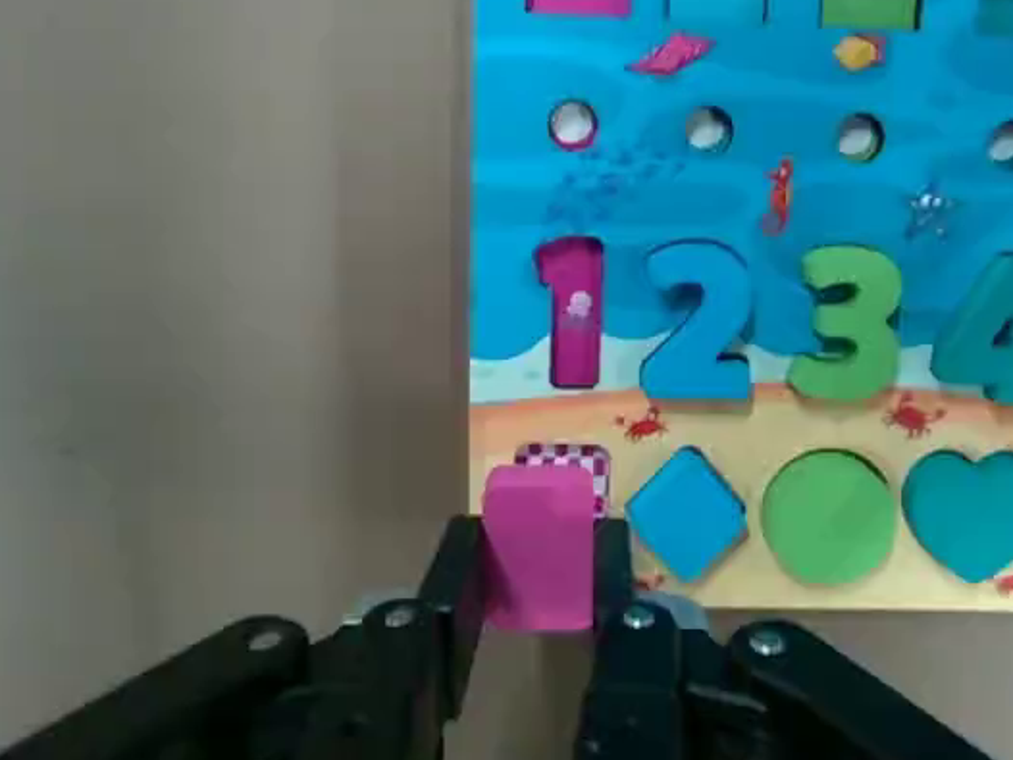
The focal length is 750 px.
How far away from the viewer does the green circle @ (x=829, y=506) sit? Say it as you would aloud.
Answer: eight inches
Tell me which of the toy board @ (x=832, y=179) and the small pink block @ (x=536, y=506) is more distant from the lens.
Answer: the toy board
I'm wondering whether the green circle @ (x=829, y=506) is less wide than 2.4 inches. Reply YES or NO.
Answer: YES
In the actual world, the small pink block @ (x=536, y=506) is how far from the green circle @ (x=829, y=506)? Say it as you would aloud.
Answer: four inches
